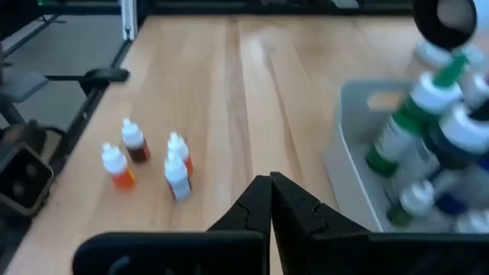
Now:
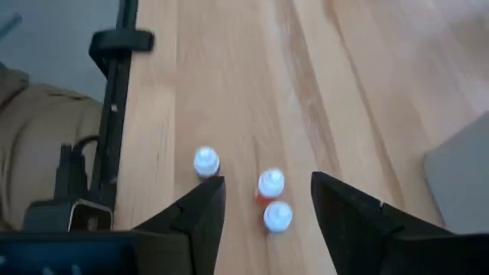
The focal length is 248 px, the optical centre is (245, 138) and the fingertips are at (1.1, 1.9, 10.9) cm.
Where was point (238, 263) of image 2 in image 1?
[146, 217]
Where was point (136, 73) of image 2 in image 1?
[108, 94]
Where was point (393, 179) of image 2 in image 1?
[295, 163]
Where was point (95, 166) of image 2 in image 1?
[55, 150]
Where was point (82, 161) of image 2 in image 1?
[44, 137]
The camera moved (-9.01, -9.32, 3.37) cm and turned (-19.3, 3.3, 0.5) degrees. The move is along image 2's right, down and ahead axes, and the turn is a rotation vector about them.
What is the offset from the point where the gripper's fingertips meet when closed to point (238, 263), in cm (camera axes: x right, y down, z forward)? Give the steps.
In image 1: (146, 217)
Lens distortion: small
With the camera's turn undone = (146, 217) rotated by (19.3, -3.3, -0.5) degrees = (135, 133)
Parallax in y = 133 - 263 = -130 px
Pixels from centre = 133 - 138 = -5 px
Depth = (focal length * move down - pixels from centre * move ahead) / parallax = (248 * (-9.32) - (-5) * 3.37) / (-130) = (-2311.36 - (-16.85)) / (-130) = -2294.51 / (-130) = 17.7 cm
Right of the camera = (x - centre x) * depth / focal length = (238 - 245) * 17.7 / 248 = -0.5 cm
Down from the camera = (y - centre y) * depth / focal length = (263 - 138) * 17.7 / 248 = 8.9 cm
Offset = (right, down, depth) - fingertips = (-0.5, 8.9, 17.7) - (1.1, 1.9, 10.9) = (-1.6, 7.0, 6.8) cm
Between the fingers? no
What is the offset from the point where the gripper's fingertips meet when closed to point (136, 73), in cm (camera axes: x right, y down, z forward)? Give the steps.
In image 1: (108, 94)
Lens distortion: small
With the camera's turn undone = (108, 94) rotated by (19.3, -3.3, -0.5) degrees = (68, -4)
Parallax in y = -4 - 73 = -77 px
Pixels from centre = -4 - 138 = -142 px
Depth = (focal length * move down - pixels from centre * move ahead) / parallax = (248 * (-9.32) - (-142) * 3.37) / (-77) = (-2311.36 - (-478.54)) / (-77) = -1832.82 / (-77) = 23.8 cm
Right of the camera = (x - centre x) * depth / focal length = (136 - 245) * 23.8 / 248 = -10.5 cm
Down from the camera = (y - centre y) * depth / focal length = (73 - 138) * 23.8 / 248 = -6.2 cm
Offset = (right, down, depth) - fingertips = (-10.5, -6.2, 23.8) - (1.1, 1.9, 10.9) = (-11.6, -8.1, 12.9) cm
Between the fingers? no
